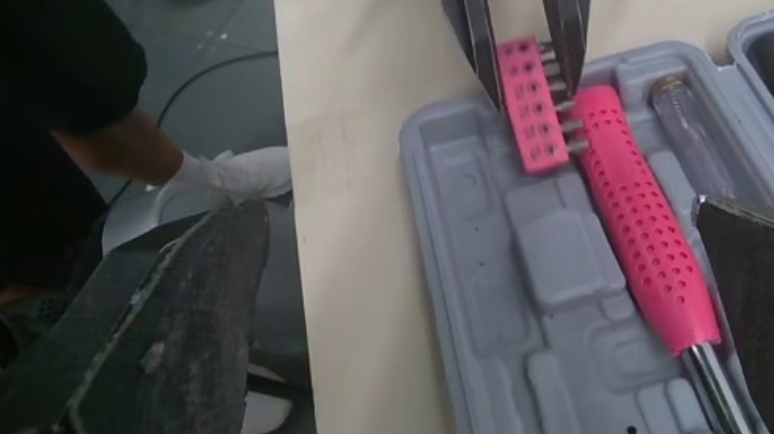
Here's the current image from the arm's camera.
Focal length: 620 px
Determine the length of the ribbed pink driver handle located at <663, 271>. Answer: ~97 mm.
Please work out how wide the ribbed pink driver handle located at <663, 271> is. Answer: ~21 mm.
